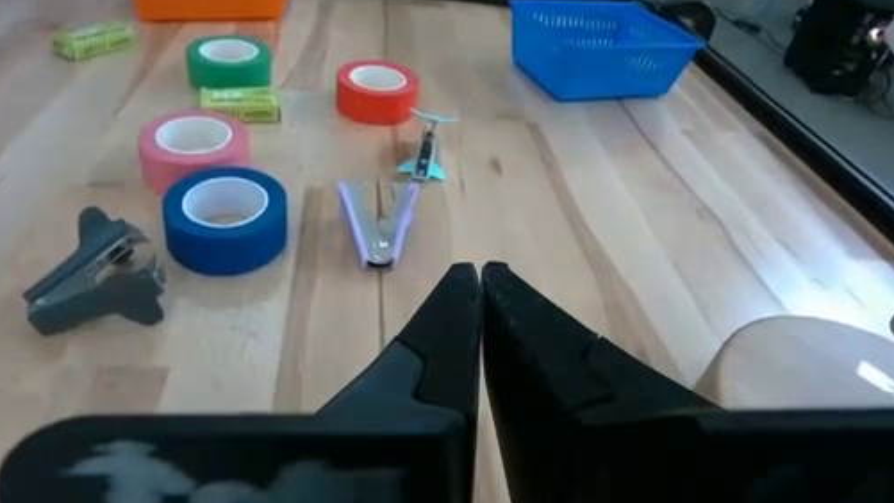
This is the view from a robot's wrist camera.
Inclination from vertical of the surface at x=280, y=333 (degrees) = 90
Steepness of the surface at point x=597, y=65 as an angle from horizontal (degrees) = 90
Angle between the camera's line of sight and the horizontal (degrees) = 40
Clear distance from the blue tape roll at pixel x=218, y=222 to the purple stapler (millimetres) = 31
